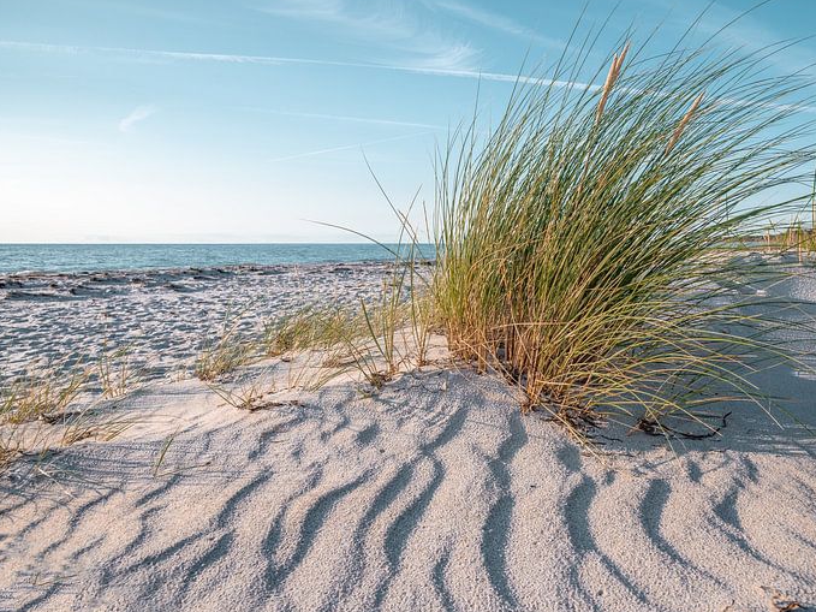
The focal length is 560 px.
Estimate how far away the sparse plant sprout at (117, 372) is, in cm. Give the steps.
Edge pixels: (116, 348), (116, 397)
Physical size ≈ 32.5 cm
Apparent size = 397 - 348 = 49 px
Distance from the camera = focal length × physical size / apparent size = 560 × 32.5 / 49 = 371.4 cm
